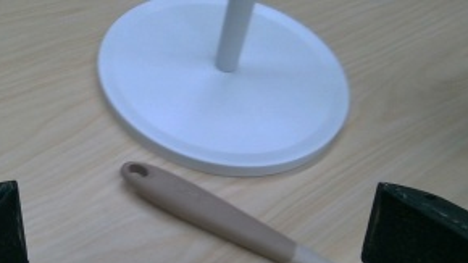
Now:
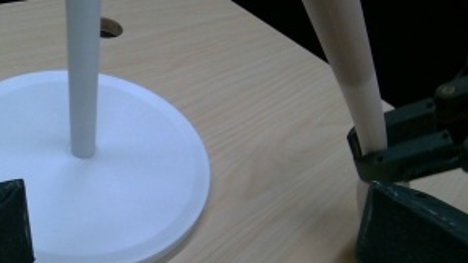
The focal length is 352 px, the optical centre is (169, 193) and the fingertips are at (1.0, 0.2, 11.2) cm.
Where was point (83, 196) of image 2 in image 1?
[227, 104]
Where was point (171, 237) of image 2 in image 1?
[312, 147]
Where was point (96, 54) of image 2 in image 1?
out of view
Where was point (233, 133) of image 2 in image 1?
[368, 59]
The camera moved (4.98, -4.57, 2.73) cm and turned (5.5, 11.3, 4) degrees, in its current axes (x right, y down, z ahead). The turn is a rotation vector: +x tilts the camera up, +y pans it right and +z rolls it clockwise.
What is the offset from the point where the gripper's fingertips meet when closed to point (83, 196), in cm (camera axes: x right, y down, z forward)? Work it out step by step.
Match in image 1: (227, 104)
Lens distortion: small
With the camera's turn undone = (227, 104) rotated by (-5.5, -11.3, -4) degrees = (152, 139)
Disparity in x = 152 - 83 = 69 px
Pixels from centre = 152 - 169 = -17 px
Depth = (focal length · move right - pixels from centre · move ahead) / disparity = (352 · 4.98 - (-17) · 2.73) / 69 = (1752.96 - (-46.41)) / 69 = 1799.37 / 69 = 26.1 cm
Right of the camera = (x - centre x) · depth / focal length = (83 - 169) · 26.1 / 352 = -6.4 cm
Down from the camera = (y - centre y) · depth / focal length = (196 - 193) · 26.1 / 352 = 0.2 cm
From the fingertips = (right, down, depth) - fingertips = (-6.4, 0.2, 26.1) - (1.0, 0.2, 11.2) = (-7.4, 0.0, 14.9) cm
Would closing now pinch that exact spot? no
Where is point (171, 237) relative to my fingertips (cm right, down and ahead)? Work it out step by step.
Match in image 1: (312, 147)
Lens distortion: small
With the camera's turn undone = (312, 147) rotated by (-5.5, -11.3, -4) degrees = (233, 176)
Disparity in x = 233 - 171 = 62 px
Pixels from centre = 233 - 169 = 64 px
Depth = (focal length · move right - pixels from centre · move ahead) / disparity = (352 · 4.98 - 64 · 2.73) / 62 = (1752.96 - 174.72) / 62 = 1578.24 / 62 = 25.5 cm
Right of the camera = (x - centre x) · depth / focal length = (171 - 169) · 25.5 / 352 = 0.1 cm
Down from the camera = (y - centre y) · depth / focal length = (237 - 193) · 25.5 / 352 = 3.2 cm
From the fingertips = (right, down, depth) - fingertips = (0.1, 3.2, 25.5) - (1.0, 0.2, 11.2) = (-0.9, 3.0, 14.3) cm
Would closing now pinch that exact spot? no
